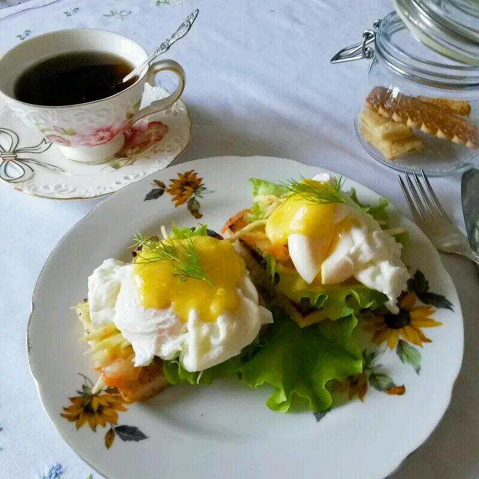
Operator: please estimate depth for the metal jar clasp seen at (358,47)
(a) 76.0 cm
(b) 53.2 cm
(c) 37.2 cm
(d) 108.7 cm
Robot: (b)
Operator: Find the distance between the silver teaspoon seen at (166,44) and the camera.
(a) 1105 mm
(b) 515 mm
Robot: (b)
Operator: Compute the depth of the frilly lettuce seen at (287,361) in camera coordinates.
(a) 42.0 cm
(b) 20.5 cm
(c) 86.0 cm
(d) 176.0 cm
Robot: (a)
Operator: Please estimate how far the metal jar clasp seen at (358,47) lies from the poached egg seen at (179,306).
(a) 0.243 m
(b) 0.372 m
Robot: (a)
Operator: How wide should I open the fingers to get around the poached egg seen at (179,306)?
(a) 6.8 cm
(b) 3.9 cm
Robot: (a)
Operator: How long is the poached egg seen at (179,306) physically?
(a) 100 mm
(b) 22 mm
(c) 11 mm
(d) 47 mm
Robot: (a)
